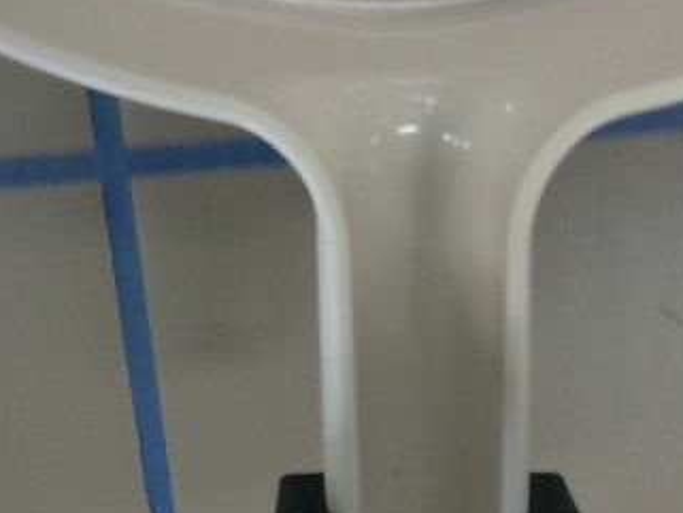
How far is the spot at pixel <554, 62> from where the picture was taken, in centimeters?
It's roughly 16 centimeters from the lens.
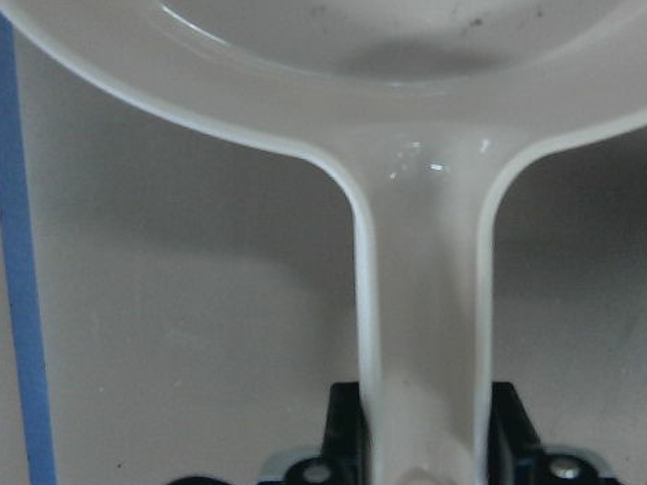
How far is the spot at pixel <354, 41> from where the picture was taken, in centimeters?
It's roughly 19 centimeters from the lens.
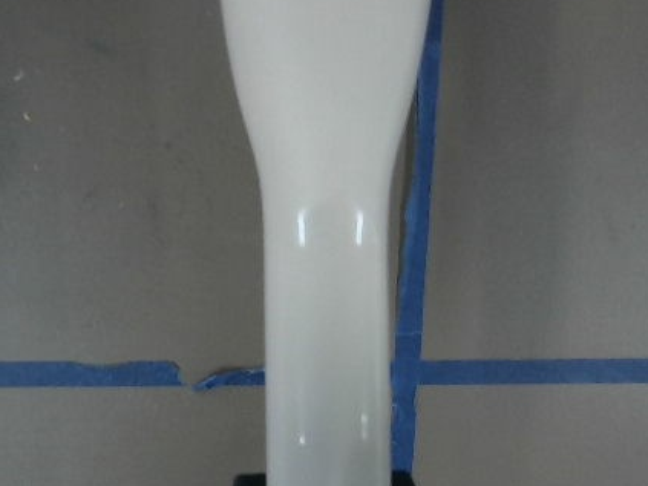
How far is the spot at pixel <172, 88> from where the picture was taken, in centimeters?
It's roughly 23 centimeters from the lens.
